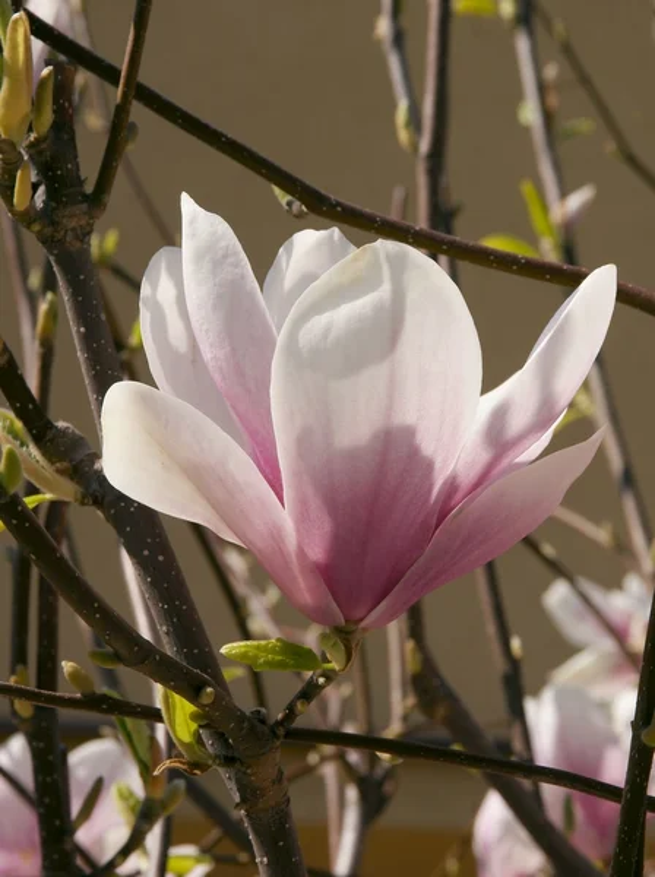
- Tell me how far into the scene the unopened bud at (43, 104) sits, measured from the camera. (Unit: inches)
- roughly 17.1 inches
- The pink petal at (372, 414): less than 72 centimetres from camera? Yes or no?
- yes
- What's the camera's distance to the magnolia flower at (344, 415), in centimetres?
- roughly 38.2 centimetres
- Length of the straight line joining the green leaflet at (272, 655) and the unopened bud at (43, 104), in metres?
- roughly 0.135 metres
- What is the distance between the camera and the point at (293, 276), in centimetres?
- roughly 45.2 centimetres
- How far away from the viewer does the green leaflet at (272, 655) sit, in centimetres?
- roughly 41.7 centimetres
